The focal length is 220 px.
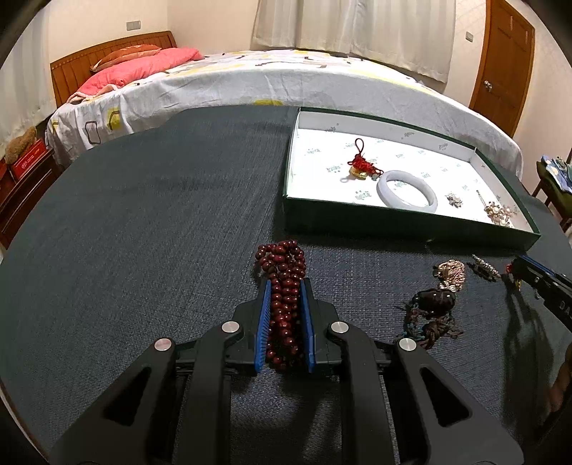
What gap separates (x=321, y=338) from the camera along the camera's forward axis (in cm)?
7.4

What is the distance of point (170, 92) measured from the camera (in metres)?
0.47

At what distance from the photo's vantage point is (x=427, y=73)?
119.2 centimetres

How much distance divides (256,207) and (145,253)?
0.10 metres

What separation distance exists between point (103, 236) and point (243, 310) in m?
0.17

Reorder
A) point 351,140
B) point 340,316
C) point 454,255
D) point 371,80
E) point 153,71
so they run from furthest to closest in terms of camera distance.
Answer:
1. point 153,71
2. point 371,80
3. point 351,140
4. point 454,255
5. point 340,316

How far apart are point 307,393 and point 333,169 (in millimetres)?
206

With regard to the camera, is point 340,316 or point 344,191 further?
point 344,191

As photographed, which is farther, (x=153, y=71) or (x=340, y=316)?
(x=153, y=71)

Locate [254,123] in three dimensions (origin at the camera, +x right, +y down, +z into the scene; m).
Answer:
(-0.050, -0.171, 0.319)

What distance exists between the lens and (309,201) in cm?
14.1

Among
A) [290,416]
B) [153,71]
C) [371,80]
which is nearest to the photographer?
[290,416]

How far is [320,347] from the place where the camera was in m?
0.07

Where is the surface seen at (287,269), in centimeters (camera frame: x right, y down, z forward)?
(0.1, 2.2, 12.8)

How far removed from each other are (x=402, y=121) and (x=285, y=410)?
571 millimetres

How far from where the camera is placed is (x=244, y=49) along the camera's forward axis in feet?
4.54

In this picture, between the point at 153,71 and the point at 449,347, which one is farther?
the point at 153,71

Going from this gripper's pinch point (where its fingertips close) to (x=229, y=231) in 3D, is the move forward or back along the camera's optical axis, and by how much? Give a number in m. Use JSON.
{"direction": "forward", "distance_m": 0.037}

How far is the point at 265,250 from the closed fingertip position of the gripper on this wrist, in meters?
0.03

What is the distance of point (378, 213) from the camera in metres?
0.14

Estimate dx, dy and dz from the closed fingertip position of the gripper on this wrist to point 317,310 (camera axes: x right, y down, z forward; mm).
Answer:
(14, -1, -40)

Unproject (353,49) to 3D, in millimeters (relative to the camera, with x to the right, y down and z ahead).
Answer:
(526, -1433, 1240)

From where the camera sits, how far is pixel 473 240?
0.15 m

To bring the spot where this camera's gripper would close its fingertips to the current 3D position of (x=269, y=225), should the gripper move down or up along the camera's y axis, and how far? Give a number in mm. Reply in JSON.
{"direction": "up", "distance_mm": 39}

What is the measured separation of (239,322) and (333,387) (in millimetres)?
68

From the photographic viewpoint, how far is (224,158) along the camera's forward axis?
24.0cm

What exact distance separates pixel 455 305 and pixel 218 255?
0.18 meters
